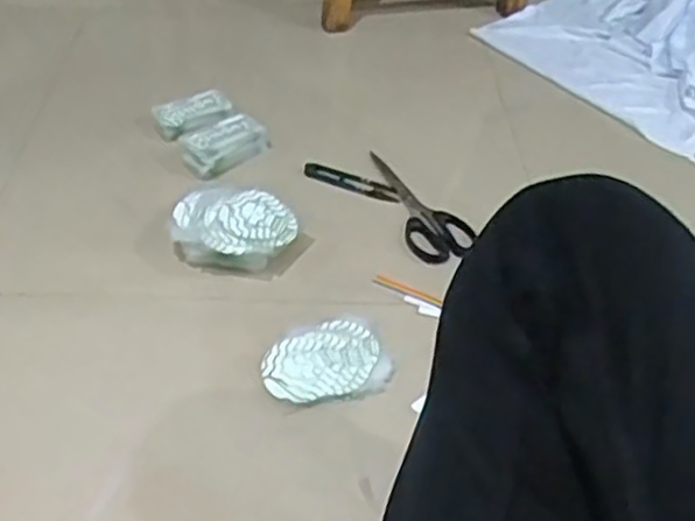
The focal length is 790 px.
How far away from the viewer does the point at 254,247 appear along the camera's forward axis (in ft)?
2.495

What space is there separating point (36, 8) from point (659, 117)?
35.33 inches

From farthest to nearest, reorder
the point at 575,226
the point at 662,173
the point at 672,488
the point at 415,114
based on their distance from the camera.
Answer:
the point at 415,114, the point at 662,173, the point at 575,226, the point at 672,488

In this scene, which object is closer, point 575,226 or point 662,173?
point 575,226

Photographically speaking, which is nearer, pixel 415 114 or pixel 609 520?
pixel 609 520

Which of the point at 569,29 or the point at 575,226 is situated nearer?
the point at 575,226

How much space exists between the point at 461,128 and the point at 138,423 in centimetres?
61.9

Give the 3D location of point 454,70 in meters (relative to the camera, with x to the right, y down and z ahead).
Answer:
(0.148, -0.264, 1.102)

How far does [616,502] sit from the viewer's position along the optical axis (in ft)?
1.345

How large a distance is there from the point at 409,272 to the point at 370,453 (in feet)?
0.711

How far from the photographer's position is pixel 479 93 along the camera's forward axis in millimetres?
1076

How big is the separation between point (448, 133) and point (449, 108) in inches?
1.39

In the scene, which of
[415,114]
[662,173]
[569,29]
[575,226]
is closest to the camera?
[575,226]

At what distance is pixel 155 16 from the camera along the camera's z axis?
1.236 m

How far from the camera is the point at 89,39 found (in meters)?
1.198

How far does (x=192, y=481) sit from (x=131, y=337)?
0.532 feet

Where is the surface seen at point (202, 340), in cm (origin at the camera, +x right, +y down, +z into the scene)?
(-13.0, 7.2, 71.1)

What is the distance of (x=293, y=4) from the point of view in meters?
1.219

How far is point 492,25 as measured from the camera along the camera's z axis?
119.2 cm

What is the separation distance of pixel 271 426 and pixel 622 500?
12.64 inches

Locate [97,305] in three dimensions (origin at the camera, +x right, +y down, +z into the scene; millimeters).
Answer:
(-237, 43, 756)

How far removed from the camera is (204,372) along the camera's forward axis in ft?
2.253

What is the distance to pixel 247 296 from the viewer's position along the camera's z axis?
770 millimetres
